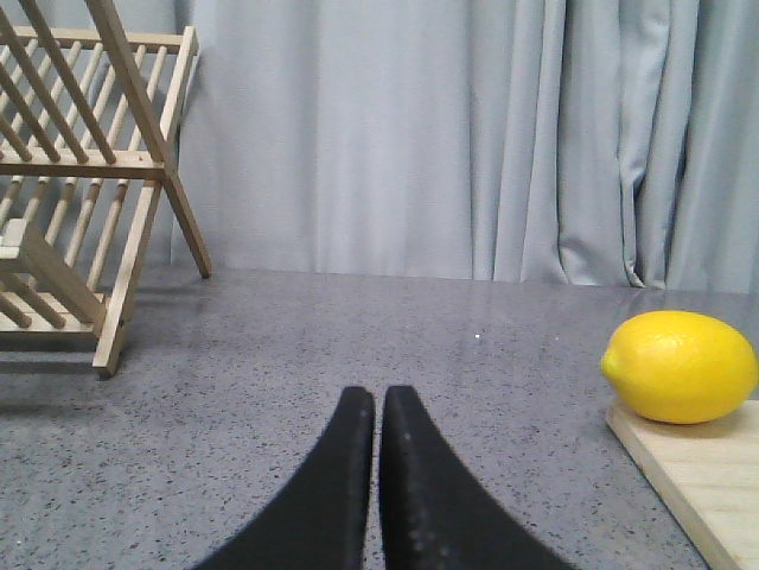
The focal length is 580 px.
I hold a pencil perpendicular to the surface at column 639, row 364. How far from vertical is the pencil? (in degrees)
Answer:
71
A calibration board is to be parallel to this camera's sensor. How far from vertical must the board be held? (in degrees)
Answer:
16
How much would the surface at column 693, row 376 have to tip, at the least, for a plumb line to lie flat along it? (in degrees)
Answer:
16
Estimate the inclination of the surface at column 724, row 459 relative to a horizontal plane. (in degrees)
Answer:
0
